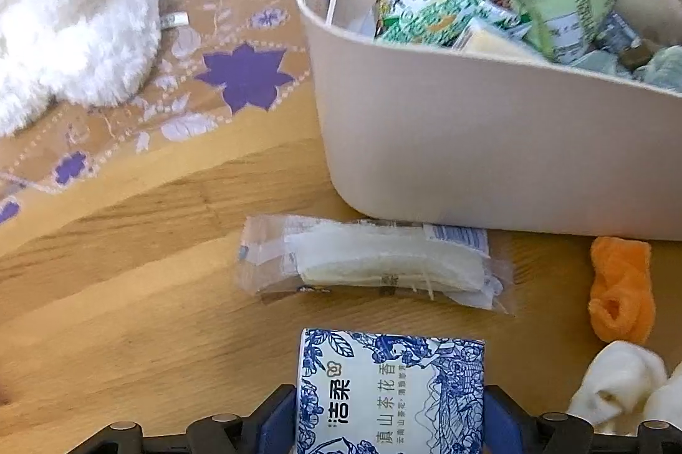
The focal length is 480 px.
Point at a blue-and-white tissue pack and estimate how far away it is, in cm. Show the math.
Pixel: (389, 400)
Opposite edges: (297, 398), (483, 404)
Size in the image = √((483 − 297)² + (404 − 398)²) = 186 px
Actual size ≈ 5.2 cm
Distance from the camera = focal length × actual size / size in the image = 480 × 5.2 / 186 = 13.4 cm
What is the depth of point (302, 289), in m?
0.216
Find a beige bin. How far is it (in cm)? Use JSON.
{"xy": [517, 157], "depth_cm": 17.5}
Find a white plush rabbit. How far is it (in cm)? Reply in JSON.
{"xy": [50, 2], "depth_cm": 18.6}
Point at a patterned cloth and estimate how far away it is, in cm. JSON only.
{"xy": [81, 145], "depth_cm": 25.8}
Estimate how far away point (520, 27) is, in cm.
20.7
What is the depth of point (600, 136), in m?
0.156
